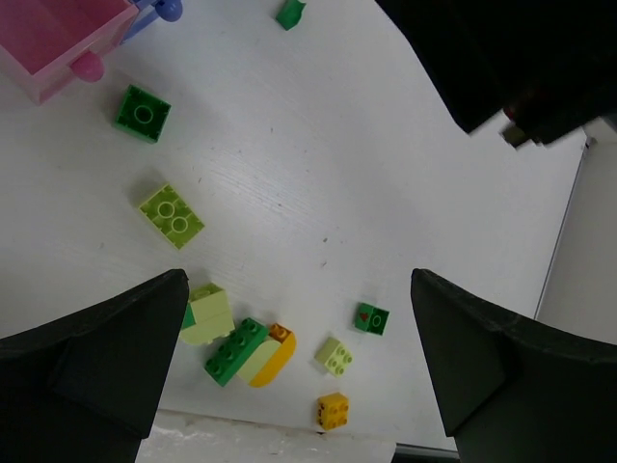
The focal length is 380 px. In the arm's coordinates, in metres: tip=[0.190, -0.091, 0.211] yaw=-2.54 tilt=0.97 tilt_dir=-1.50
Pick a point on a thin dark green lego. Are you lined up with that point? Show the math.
Thin dark green lego: pixel (142, 115)
Going straight down, the gripper lands at: (167, 240)
Error right in the picture ≈ -0.014 m
Error up in the picture ≈ 0.096 m
Picture right, in the arm's axes = (cos(yaw), sin(yaw)) = (cos(-2.54), sin(-2.54)) = (-0.824, -0.566)
Picture up, in the arm's axes = (-sin(yaw), cos(yaw)) = (0.566, -0.824)
Move = error right × picture right + error up × picture up = -0.014 × (-0.824, -0.566) + 0.096 × (0.566, -0.824) = (0.066, -0.071) m
Target = tip + move = (0.190, -0.091) + (0.066, -0.071) = (0.256, -0.162) m
Distance to move = √(0.066² + (-0.071)²) = 0.097 m
Lined up (within 0.02 m)? 0.097 ≥ 0.02, so no
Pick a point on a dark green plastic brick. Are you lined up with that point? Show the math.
Dark green plastic brick: pixel (290, 21)
Going straight down, the gripper lands at: (167, 240)
Error right in the picture ≈ 0.121 m
Error up in the picture ≈ 0.198 m
Picture right, in the arm's axes = (cos(yaw), sin(yaw)) = (cos(-2.54), sin(-2.54)) = (-0.824, -0.566)
Picture up, in the arm's axes = (-sin(yaw), cos(yaw)) = (0.566, -0.824)
Move = error right × picture right + error up × picture up = 0.121 × (-0.824, -0.566) + 0.198 × (0.566, -0.824) = (0.012, -0.232) m
Target = tip + move = (0.190, -0.091) + (0.012, -0.232) = (0.202, -0.323) m
Distance to move = √(0.012² + (-0.232)²) = 0.232 m
Lined up (within 0.02 m)? 0.232 ≥ 0.02, so no
